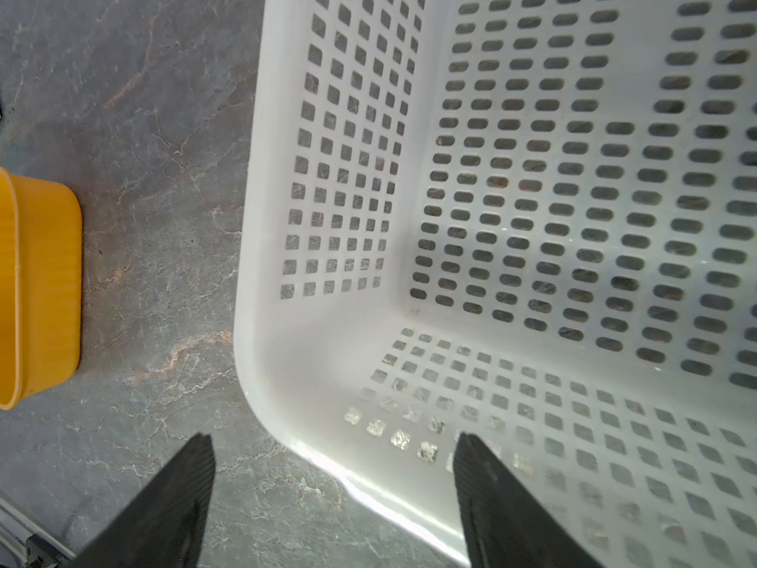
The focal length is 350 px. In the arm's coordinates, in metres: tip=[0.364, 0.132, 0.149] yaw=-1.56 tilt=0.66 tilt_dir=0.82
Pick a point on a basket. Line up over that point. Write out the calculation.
Basket: at (260, 225)
Going straight down, the gripper lands at: (421, 353)
Gap right in the image ≈ -0.048 m
Gap up in the image ≈ 0.061 m
Image right, in the arm's axes = (cos(yaw), sin(yaw)) = (cos(-1.56), sin(-1.56)) = (0.011, -1.000)
Image up, in the arm's axes = (-sin(yaw), cos(yaw)) = (1.000, 0.011)
Move = gap right × image right + gap up × image up = -0.048 × (0.011, -1.000) + 0.061 × (1.000, 0.011) = (0.060, 0.049) m
Goal = tip + move = (0.364, 0.132) + (0.060, 0.049) = (0.424, 0.181) m
Distance to move = √(0.060² + 0.049²) = 0.077 m
Lined up before moving (within 0.02 m)? 0.077 ≥ 0.02, so no
